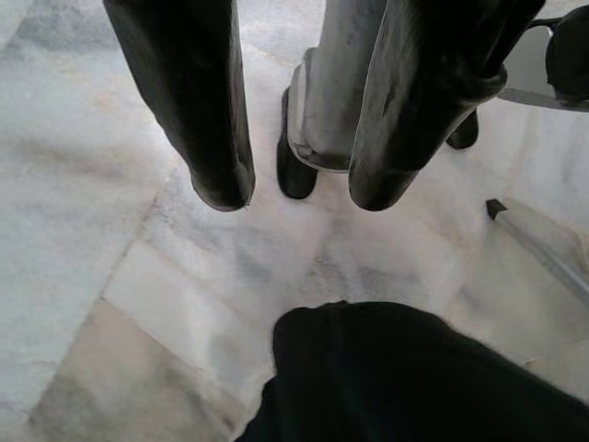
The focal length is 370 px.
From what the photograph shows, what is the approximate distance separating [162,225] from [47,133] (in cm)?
23.0

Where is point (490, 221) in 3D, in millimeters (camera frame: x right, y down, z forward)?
(360, -10, 665)

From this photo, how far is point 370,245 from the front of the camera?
25.25 inches

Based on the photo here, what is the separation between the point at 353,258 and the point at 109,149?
1.458 ft

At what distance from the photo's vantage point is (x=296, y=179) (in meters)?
0.603

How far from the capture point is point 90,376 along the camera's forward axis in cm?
60.0

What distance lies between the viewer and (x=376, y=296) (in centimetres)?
64.7

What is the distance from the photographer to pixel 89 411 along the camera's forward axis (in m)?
0.602

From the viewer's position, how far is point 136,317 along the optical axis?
60.4cm

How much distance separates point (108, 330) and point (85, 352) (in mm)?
52

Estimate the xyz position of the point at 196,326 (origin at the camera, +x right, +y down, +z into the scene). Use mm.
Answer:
(-164, 168, 615)

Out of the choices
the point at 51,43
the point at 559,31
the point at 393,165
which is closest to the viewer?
the point at 393,165

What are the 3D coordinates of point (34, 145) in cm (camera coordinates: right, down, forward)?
(-41.3, -13.0, 57.7)

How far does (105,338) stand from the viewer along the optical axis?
23.62 inches

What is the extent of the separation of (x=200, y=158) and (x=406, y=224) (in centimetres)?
61.5

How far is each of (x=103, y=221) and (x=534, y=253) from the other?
27.50 inches

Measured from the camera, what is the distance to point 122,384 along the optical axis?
1.989 feet

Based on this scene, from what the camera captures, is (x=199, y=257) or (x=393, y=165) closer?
(x=393, y=165)

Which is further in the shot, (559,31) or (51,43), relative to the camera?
(51,43)

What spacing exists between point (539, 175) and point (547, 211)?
0.068 m

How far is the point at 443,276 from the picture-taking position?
2.162 ft

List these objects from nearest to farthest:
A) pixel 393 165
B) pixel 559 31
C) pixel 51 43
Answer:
pixel 393 165 → pixel 559 31 → pixel 51 43
